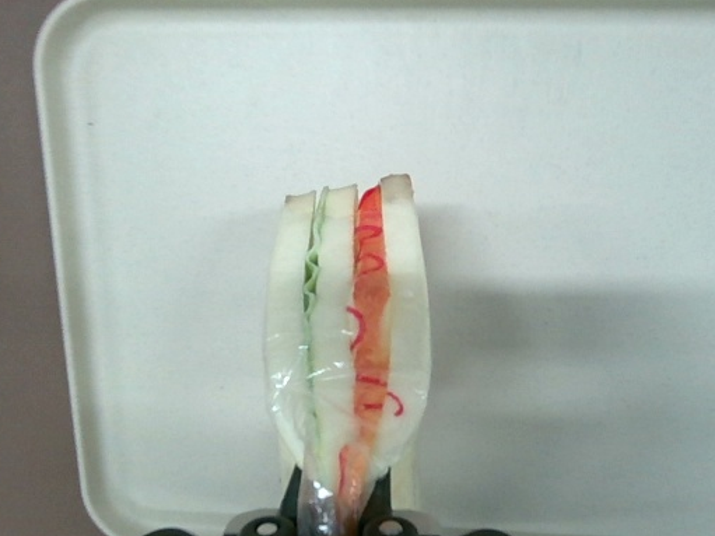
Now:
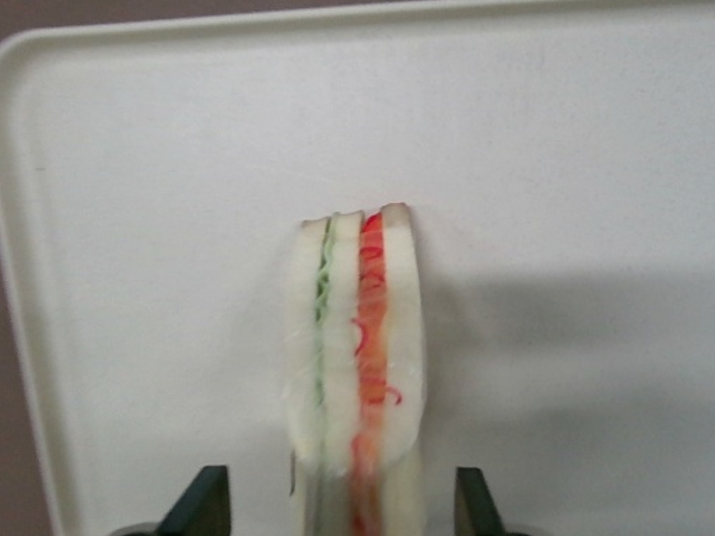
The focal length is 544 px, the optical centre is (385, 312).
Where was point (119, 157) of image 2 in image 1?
[168, 117]
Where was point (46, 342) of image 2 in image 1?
[83, 290]
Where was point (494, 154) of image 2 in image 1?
[526, 139]
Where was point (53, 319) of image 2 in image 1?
[92, 269]
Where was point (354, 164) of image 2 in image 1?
[392, 139]
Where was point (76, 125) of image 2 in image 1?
[129, 83]
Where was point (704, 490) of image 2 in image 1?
[699, 473]
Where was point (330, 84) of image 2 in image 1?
[376, 62]
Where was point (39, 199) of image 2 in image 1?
[88, 152]
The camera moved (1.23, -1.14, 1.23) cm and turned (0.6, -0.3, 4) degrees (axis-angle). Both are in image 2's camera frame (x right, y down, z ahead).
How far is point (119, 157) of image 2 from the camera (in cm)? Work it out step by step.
Same point in image 1: (168, 117)
Lens distortion: small
Without the rotation = (168, 117) rotated by (-0.6, 0.3, -4) degrees = (159, 139)
Disparity in x = 159 − 119 = 40 px
Pixels from centre = 159 − 385 = -226 px
Depth = (focal length × move right − pixels from centre × move ahead) / disparity = (544 × 1.23 − (-226) × 1.23) / 40 = (669.12 − (-277.98)) / 40 = 947.1 / 40 = 23.7 cm
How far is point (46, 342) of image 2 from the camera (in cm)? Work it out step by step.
Same point in image 1: (83, 290)
Lens distortion: small
Without the rotation = (83, 290) rotated by (-0.6, 0.3, -4) degrees = (86, 317)
Disparity in x = 86 − 46 = 40 px
Pixels from centre = 86 − 385 = -299 px
Depth = (focal length × move right − pixels from centre × move ahead) / disparity = (544 × 1.23 − (-299) × 1.23) / 40 = (669.12 − (-367.77)) / 40 = 1036.89 / 40 = 25.9 cm
